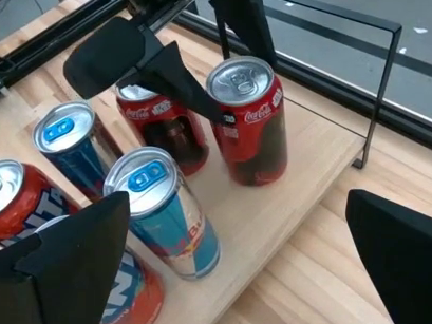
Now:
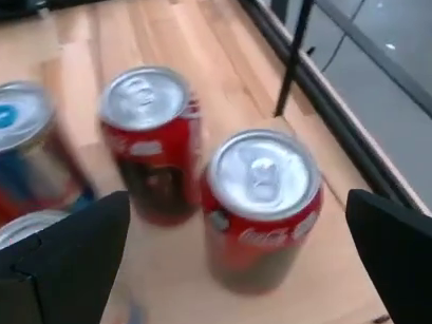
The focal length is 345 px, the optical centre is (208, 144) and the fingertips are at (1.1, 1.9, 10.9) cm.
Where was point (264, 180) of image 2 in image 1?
[242, 82]
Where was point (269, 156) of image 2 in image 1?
[238, 71]
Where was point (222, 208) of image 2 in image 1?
[226, 108]
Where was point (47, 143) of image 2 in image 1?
[97, 131]
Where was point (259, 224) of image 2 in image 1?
[251, 105]
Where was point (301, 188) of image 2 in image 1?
[265, 77]
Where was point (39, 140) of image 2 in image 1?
[93, 131]
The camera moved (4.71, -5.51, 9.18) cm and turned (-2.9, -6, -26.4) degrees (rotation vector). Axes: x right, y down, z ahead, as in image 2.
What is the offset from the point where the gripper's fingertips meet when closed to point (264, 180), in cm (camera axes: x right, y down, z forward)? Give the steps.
Same point in image 1: (242, 82)
Lens distortion: small
Without the rotation = (242, 82) rotated by (2.9, 6, 26.4) degrees = (307, 94)
Parallax in y = 94 - 180 = -86 px
Pixels from centre = 94 - 144 = -50 px
Depth = (focal length * move down - pixels from centre * move ahead) / parallax = (345 * (-5.51) - (-50) * 9.18) / (-86) = (-1900.95 - (-459)) / (-86) = -1441.95 / (-86) = 16.8 cm
Right of the camera = (x - centre x) * depth / focal length = (264 - 208) * 16.8 / 345 = 2.7 cm
Down from the camera = (y - centre y) * depth / focal length = (180 - 144) * 16.8 / 345 = 1.8 cm
From the fingertips = (right, down, depth) - fingertips = (2.7, 1.8, 16.8) - (1.1, 1.9, 10.9) = (1.6, -0.1, 5.9) cm
Is that point where the fingertips would close? no
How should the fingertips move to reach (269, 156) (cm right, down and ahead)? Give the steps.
Same point in image 1: (238, 71)
Lens distortion: small
Without the rotation = (238, 71) rotated by (2.9, 6, 26.4) degrees = (309, 82)
Parallax in y = 82 - 156 = -74 px
Pixels from centre = 82 - 144 = -62 px
Depth = (focal length * move down - pixels from centre * move ahead) / parallax = (345 * (-5.51) - (-62) * 9.18) / (-74) = (-1900.95 - (-569.16)) / (-74) = -1331.79 / (-74) = 18.0 cm
Right of the camera = (x - centre x) * depth / focal length = (269 - 208) * 18.0 / 345 = 3.2 cm
Down from the camera = (y - centre y) * depth / focal length = (156 - 144) * 18.0 / 345 = 0.6 cm
From the fingertips = (right, down, depth) - fingertips = (3.2, 0.6, 18.0) - (1.1, 1.9, 10.9) = (2.1, -1.3, 7.1) cm
Is that point where the fingertips would close? no
